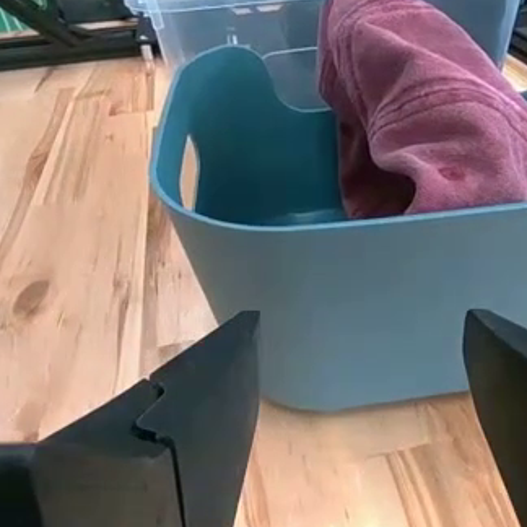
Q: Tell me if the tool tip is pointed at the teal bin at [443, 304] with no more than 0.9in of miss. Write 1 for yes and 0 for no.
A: 0
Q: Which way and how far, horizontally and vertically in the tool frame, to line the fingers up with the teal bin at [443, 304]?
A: right by 1.3in / down by 1.2in
